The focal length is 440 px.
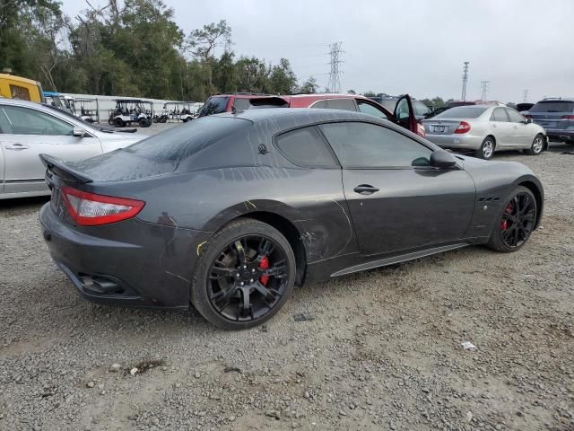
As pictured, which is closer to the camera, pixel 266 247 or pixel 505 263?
pixel 266 247

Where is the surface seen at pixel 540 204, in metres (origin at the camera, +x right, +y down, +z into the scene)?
(2.53, -0.11, 4.41)

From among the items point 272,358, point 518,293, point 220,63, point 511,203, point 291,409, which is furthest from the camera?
point 220,63

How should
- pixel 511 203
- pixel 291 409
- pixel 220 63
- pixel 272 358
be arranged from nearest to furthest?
pixel 291 409
pixel 272 358
pixel 511 203
pixel 220 63

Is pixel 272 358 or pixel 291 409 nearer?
pixel 291 409

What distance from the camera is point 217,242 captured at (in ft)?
8.77

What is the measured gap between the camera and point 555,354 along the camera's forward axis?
2.63 m

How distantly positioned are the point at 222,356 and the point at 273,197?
1.02 metres

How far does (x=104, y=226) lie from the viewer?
251 centimetres

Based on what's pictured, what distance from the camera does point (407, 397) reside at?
89.5 inches

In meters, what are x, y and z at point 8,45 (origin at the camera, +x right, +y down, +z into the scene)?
(-25.93, -15.82, 41.19)

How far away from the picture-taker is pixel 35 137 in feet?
19.2

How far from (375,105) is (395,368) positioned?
696cm

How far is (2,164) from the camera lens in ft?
18.3

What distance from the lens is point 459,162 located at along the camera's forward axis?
391 centimetres

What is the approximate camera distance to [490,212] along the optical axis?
398 cm

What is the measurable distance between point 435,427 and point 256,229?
146 centimetres

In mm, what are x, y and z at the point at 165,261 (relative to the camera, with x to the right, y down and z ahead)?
(-700, 266, 2549)

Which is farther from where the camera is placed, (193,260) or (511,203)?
(511,203)

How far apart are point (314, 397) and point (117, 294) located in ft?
4.20

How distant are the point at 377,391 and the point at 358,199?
4.38ft

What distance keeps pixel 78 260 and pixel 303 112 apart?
1838 mm

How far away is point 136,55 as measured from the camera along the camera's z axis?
5606cm
